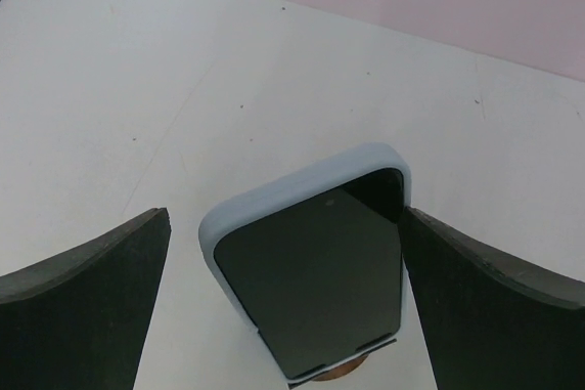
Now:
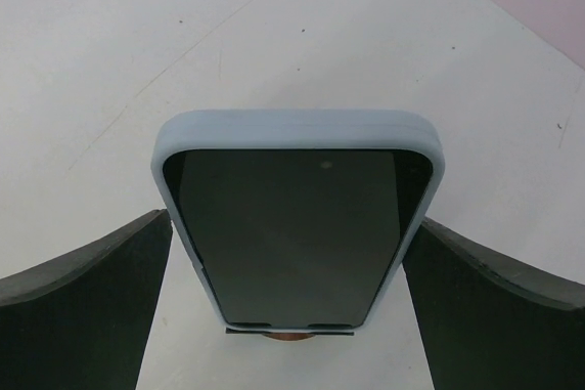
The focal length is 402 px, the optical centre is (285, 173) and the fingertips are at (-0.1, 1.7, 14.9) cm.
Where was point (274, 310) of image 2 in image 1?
[325, 350]
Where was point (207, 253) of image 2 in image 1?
[258, 317]
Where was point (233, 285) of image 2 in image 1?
[286, 339]
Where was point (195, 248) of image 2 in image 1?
[248, 313]
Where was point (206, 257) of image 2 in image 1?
[258, 320]
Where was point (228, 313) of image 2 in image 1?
[287, 369]
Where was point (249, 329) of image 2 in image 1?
[308, 376]
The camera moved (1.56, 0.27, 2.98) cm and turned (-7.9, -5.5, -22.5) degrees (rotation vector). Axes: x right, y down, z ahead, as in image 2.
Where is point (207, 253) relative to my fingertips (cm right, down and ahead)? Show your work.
In image 1: (258, 317)
Lens distortion: small
Without the rotation = (258, 317) rotated by (7.9, 5.5, 22.5) degrees = (256, 245)
Parallax in x = 256 - 207 = 49 px
Pixels from centre = 256 - 285 = -29 px
Depth = (focal length * move right - pixels from centre * move ahead) / parallax = (402 * 1.56 - (-29) * 2.98) / 49 = (627.12 - (-86.42)) / 49 = 713.54 / 49 = 14.6 cm
Right of the camera = (x - centre x) * depth / focal length = (207 - 285) * 14.6 / 402 = -2.8 cm
Down from the camera = (y - centre y) * depth / focal length = (253 - 173) * 14.6 / 402 = 2.9 cm
From the fingertips = (right, down, depth) - fingertips = (-2.8, 2.9, 14.6) - (-0.1, 1.7, 14.9) = (-2.7, 1.2, -0.3) cm
Between the fingers? maybe
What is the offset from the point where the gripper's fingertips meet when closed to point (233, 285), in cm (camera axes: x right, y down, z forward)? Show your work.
In image 1: (286, 339)
Lens distortion: small
Without the rotation = (286, 339) rotated by (7.9, 5.5, 22.5) degrees = (273, 274)
Parallax in x = 273 - 233 = 40 px
Pixels from centre = 273 - 285 = -12 px
Depth = (focal length * move right - pixels from centre * move ahead) / parallax = (402 * 1.56 - (-12) * 2.98) / 40 = (627.12 - (-35.76)) / 40 = 662.88 / 40 = 16.6 cm
Right of the camera = (x - centre x) * depth / focal length = (233 - 285) * 16.6 / 402 = -2.1 cm
Down from the camera = (y - centre y) * depth / focal length = (285 - 173) * 16.6 / 402 = 4.6 cm
From the fingertips = (right, down, depth) - fingertips = (-2.1, 4.6, 16.6) - (-0.1, 1.7, 14.9) = (-2.0, 2.9, 1.7) cm
Between the fingers? no
